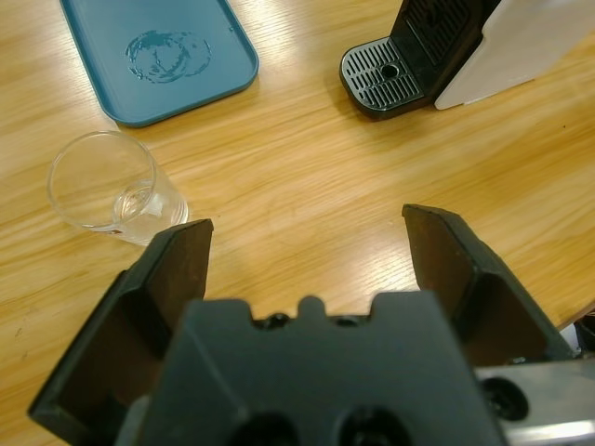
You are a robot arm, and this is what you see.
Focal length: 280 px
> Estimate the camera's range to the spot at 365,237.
About 287 mm.
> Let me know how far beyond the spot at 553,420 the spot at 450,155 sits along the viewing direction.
About 275 mm.
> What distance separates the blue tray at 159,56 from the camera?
About 300 mm.
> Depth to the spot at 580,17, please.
About 239 mm.
